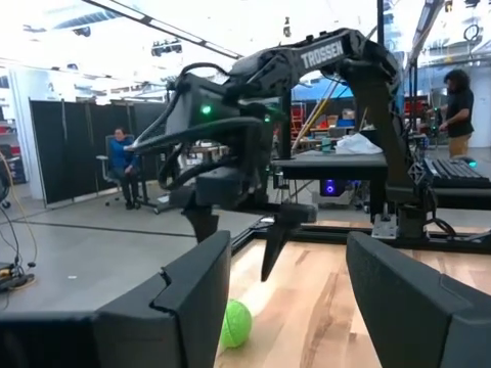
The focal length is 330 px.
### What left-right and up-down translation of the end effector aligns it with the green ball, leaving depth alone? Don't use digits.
Left two inches and down ten inches

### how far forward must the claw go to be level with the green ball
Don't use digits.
Nine inches

